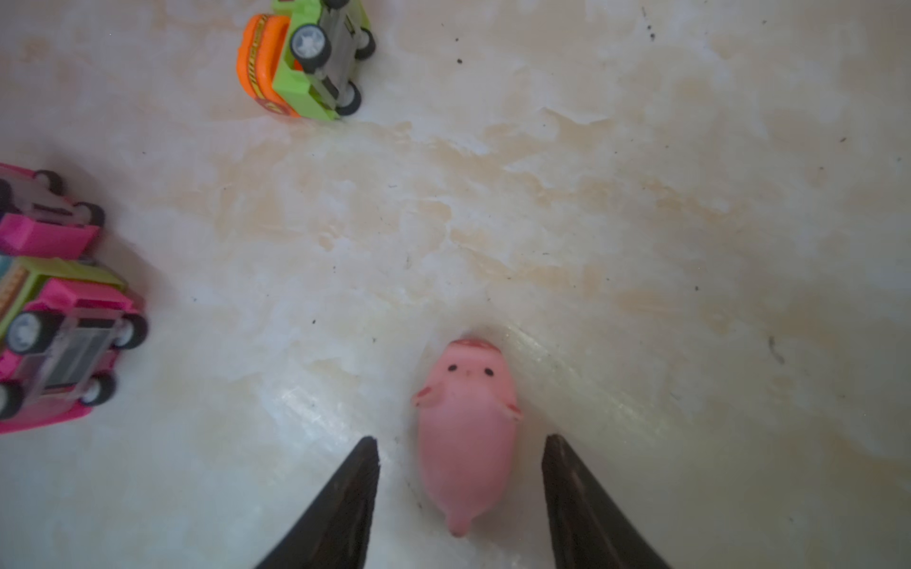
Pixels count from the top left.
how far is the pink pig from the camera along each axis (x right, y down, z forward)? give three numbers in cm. (0.2, 3.5, 9.4)
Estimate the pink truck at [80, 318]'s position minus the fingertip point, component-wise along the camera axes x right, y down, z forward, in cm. (-12.8, -3.5, 1.5)
